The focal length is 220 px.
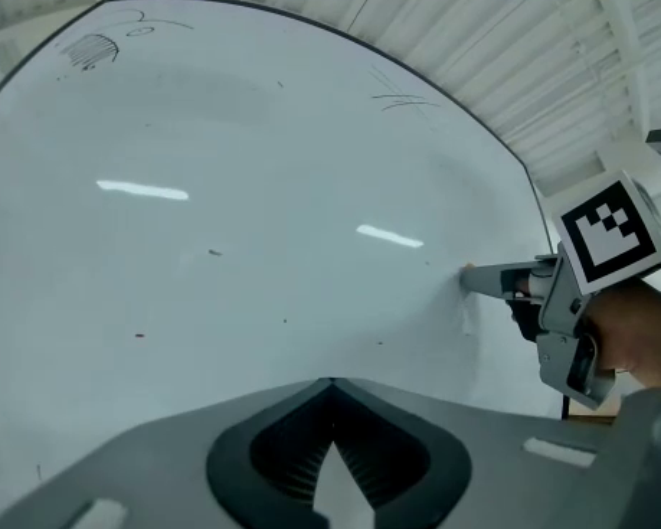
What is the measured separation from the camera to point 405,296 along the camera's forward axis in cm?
19.5

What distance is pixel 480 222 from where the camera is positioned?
0.294 metres

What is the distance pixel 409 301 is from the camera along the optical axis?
0.639 feet

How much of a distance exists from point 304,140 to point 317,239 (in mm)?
105

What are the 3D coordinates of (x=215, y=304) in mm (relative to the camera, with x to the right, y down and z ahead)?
(-75, 26, 131)

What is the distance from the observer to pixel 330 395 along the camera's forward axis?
94 millimetres

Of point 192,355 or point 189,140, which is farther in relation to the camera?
point 189,140

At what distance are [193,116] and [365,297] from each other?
0.222m

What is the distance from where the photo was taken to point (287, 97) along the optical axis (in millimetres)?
205

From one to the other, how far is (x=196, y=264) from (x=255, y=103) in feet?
0.562

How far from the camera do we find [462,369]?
0.203m

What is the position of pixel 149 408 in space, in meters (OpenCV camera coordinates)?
(-0.114, 0.088, 0.096)

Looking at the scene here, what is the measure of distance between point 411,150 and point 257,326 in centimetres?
28.1

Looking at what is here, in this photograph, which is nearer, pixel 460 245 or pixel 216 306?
pixel 216 306

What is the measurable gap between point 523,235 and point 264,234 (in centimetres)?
51.2

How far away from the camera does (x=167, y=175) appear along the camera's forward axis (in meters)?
0.137

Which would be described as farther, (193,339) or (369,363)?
(369,363)

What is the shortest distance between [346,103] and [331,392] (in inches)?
11.95

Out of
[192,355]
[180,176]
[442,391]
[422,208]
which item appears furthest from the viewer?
[422,208]

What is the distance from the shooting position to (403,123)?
0.281 metres

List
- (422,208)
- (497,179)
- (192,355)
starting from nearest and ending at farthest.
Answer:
(192,355)
(422,208)
(497,179)

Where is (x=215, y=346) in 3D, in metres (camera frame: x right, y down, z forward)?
(-0.074, 0.052, 0.124)

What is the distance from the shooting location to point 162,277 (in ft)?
0.397
